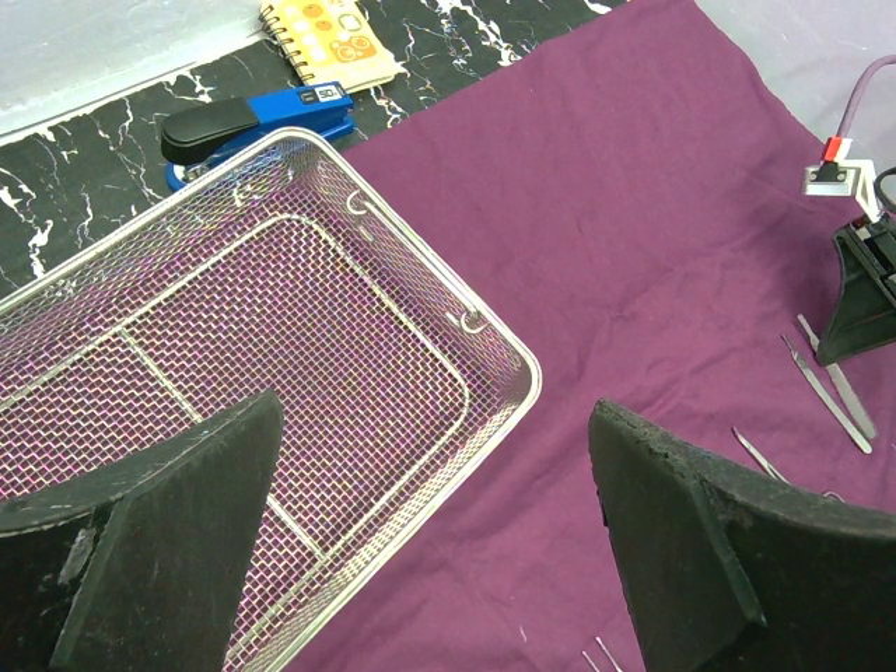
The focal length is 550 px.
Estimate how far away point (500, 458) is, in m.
0.401
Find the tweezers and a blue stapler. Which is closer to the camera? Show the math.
Tweezers: at (807, 371), depth ≈ 49.0 cm
Blue stapler: at (200, 136), depth ≈ 36.4 cm
Compare the depths: 36.4 < 49.0
Closer: blue stapler
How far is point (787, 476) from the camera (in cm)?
45.7
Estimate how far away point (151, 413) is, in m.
0.356
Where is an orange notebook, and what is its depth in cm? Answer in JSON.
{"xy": [328, 41], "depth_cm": 46.3}
